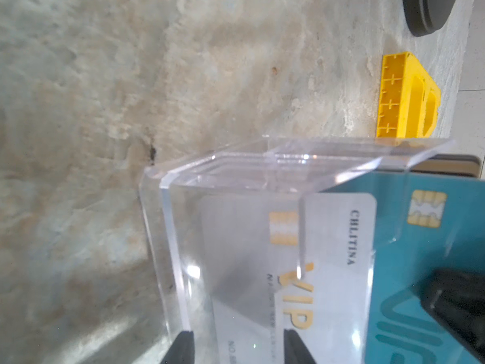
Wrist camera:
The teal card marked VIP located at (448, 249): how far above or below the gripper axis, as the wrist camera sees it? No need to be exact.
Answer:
up 1 inch
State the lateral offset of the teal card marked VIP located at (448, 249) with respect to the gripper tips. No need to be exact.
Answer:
right 3 inches
